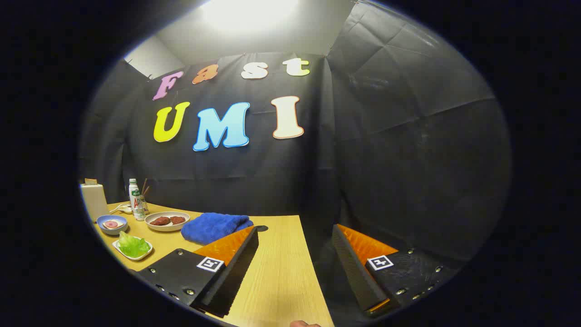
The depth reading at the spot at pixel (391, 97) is 45.4 cm.
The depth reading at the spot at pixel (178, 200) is 60.8 cm.
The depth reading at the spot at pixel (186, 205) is 61.2 cm.
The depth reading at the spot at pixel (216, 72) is 64.6 cm.
